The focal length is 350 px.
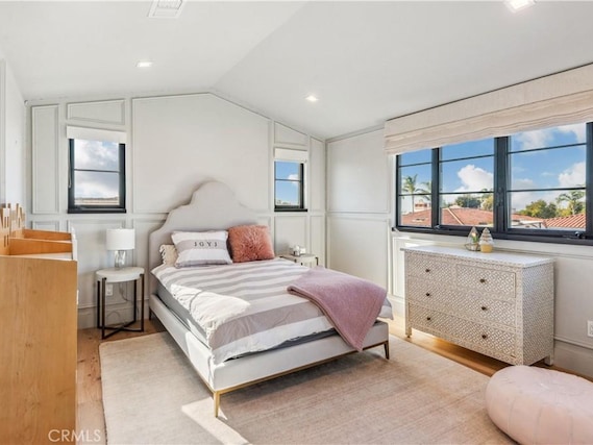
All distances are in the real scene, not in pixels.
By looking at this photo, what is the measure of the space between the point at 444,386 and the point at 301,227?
2.95 meters

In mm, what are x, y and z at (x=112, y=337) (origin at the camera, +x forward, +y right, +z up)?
(3360, -1808, -1122)

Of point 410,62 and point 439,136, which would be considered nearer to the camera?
point 410,62

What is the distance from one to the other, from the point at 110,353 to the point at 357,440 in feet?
7.24

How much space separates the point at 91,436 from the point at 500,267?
296cm

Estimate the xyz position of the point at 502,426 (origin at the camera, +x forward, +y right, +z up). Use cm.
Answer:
(197, 113, -112)

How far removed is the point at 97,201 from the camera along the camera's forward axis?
3.72m

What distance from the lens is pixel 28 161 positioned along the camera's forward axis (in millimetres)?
3317

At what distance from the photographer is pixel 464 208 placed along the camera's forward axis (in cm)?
362

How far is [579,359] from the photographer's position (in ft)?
9.12

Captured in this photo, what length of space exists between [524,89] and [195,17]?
2.59 meters

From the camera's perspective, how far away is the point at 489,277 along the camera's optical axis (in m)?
2.82

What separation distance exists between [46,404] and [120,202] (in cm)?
294

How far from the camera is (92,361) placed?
2.83 meters

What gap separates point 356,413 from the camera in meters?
2.17

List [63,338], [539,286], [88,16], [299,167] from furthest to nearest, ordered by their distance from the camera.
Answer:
[299,167], [539,286], [88,16], [63,338]

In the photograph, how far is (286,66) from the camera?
11.1ft

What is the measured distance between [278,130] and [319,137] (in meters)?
0.67

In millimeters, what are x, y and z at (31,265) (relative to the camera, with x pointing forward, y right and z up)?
(1234, -961, -155)

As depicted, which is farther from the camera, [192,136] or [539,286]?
[192,136]

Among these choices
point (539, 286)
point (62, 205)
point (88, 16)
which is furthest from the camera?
point (62, 205)

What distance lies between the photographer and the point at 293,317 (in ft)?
7.69

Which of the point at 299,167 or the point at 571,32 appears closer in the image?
the point at 571,32
